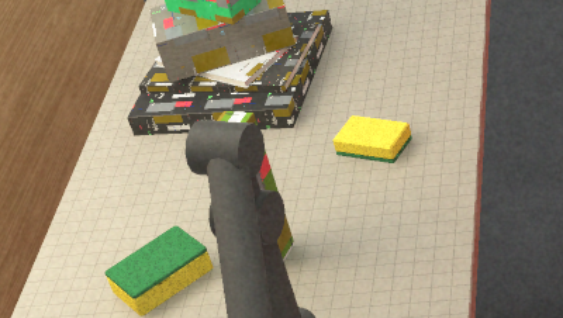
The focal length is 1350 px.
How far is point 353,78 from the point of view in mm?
1887

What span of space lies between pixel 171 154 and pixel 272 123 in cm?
14.6

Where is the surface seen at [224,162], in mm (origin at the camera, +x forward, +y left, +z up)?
(1293, 55, -3)

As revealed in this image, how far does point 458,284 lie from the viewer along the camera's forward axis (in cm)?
150.0

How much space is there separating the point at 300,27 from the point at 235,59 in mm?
121

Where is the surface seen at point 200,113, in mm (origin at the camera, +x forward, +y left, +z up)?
(1849, 111, 63)

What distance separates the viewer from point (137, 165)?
1.845 meters

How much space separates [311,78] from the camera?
6.250ft

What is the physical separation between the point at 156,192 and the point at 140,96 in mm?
196

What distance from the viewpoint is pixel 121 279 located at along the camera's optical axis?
1597mm

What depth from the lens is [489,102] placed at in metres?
2.900

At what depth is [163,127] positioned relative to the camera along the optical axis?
6.172 feet

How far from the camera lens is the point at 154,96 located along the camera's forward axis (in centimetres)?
191.3
